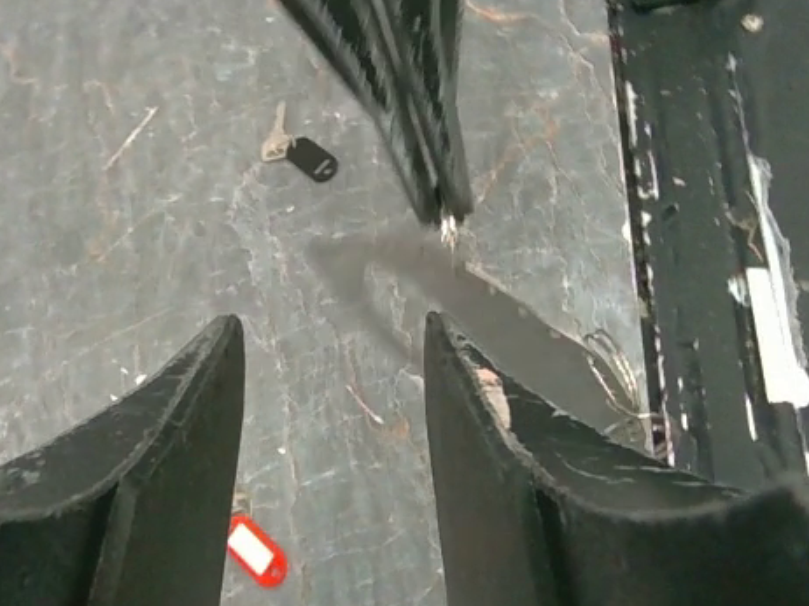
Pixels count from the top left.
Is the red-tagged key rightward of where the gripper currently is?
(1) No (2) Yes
(1)
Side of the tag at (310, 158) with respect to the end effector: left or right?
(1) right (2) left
(2)
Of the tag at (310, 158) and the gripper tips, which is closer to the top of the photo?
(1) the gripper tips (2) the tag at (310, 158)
(2)
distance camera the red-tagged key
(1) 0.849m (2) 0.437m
(2)
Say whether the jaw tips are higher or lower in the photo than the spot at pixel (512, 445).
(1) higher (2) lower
(1)
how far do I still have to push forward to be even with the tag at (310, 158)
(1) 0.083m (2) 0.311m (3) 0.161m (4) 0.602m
(2)
